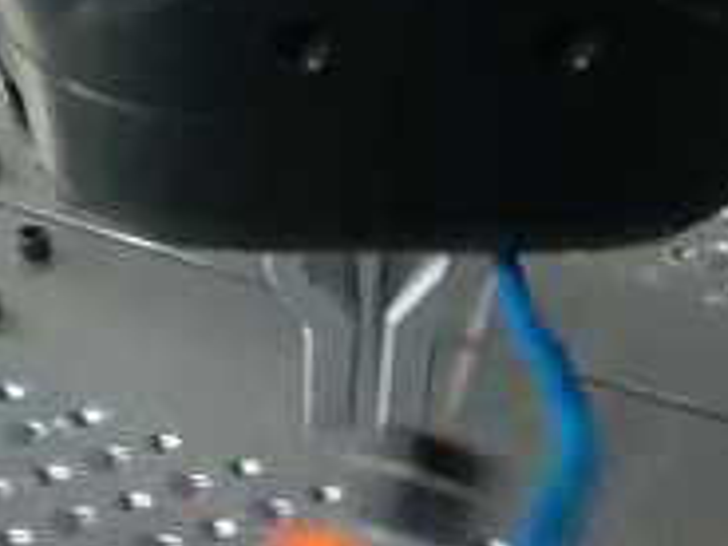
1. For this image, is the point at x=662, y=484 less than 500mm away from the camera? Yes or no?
yes
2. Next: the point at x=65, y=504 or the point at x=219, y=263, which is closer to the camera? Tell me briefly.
That would be the point at x=65, y=504.
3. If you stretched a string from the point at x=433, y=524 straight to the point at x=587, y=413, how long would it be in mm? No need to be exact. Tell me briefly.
Close to 60mm.
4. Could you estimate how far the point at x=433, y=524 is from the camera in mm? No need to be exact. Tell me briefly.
Estimated at 275mm.
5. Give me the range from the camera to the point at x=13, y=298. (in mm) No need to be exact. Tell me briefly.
That's 308mm.
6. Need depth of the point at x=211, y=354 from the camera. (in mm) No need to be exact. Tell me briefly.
About 306mm.
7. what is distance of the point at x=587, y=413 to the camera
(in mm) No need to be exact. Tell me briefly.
It's about 313mm away.
